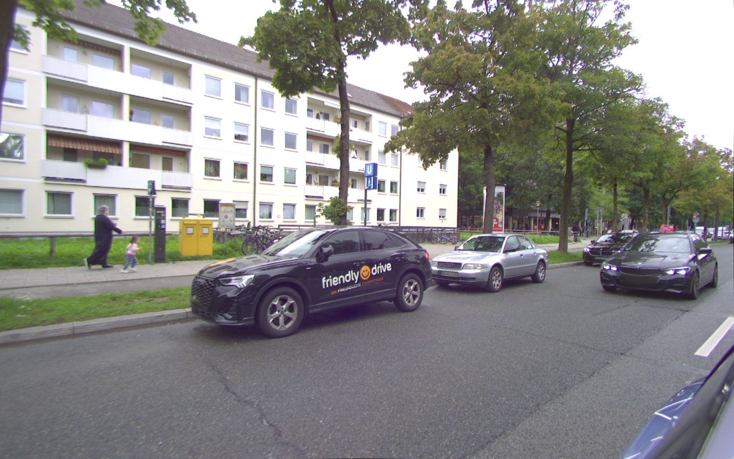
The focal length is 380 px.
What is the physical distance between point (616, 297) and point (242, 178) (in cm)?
2663

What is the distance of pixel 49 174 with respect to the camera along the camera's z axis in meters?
21.9

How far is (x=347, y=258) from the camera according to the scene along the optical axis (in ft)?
19.7

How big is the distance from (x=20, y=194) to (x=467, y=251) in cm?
2492

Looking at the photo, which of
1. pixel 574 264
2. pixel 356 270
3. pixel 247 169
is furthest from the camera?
pixel 247 169

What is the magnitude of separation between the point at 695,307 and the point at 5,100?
40.8ft

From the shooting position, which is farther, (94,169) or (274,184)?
(274,184)

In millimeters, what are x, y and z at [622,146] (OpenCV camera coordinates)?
(11423, -3324, 16675)

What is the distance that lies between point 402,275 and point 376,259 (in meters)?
0.81

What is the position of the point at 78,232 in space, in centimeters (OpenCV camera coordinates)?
(-815, 20, 1089)

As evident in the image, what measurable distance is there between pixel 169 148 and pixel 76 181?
6.23 m

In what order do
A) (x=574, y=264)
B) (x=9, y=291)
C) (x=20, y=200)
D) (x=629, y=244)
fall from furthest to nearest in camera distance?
(x=20, y=200) > (x=574, y=264) > (x=629, y=244) > (x=9, y=291)

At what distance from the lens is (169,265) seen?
1114 centimetres

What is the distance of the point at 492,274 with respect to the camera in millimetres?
9107

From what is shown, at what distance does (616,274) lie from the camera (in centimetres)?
893

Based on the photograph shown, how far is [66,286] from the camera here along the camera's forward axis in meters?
7.87

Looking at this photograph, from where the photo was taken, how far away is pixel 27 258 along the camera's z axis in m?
10.1

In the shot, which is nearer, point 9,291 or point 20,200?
point 9,291

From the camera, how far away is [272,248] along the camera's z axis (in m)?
6.87

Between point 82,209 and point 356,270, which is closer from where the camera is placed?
point 356,270

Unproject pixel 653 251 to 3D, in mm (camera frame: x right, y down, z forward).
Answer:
(6985, 597, 9093)

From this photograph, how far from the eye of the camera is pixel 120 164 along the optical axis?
2466cm

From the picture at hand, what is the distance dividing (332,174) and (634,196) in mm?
66157
